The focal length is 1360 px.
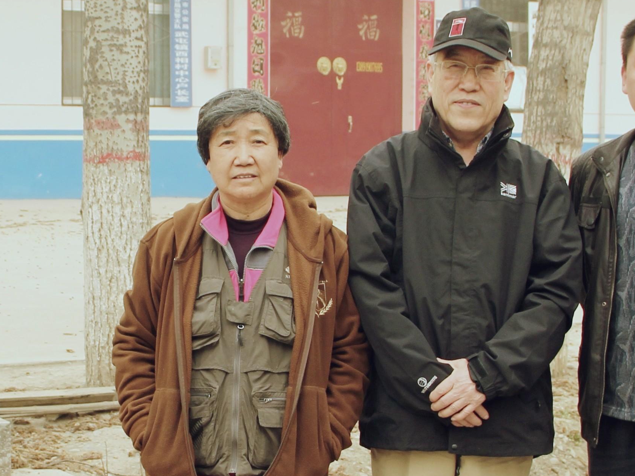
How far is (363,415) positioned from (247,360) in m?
0.39

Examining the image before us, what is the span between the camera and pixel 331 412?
359cm

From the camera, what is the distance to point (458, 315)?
3.61 m

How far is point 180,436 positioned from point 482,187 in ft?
3.41

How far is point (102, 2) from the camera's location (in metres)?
6.04

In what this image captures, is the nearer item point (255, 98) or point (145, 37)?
point (255, 98)

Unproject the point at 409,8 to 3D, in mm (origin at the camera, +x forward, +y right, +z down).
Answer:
(17888, 1175, -2940)

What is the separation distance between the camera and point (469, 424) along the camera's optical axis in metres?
3.52

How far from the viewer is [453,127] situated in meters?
3.68

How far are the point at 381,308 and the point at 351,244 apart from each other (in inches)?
8.6

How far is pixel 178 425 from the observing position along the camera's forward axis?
350 cm

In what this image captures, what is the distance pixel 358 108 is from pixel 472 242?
14155 millimetres

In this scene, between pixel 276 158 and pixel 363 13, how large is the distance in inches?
558

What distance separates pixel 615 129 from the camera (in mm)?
20057

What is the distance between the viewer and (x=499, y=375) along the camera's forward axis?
350 centimetres

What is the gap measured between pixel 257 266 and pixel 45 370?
3424 millimetres

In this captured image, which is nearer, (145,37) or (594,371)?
(594,371)

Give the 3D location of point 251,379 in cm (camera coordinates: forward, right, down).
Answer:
(357, -17, 37)

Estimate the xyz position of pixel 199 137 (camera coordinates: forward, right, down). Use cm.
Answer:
(369, -32, -27)

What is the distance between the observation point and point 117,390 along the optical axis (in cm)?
376
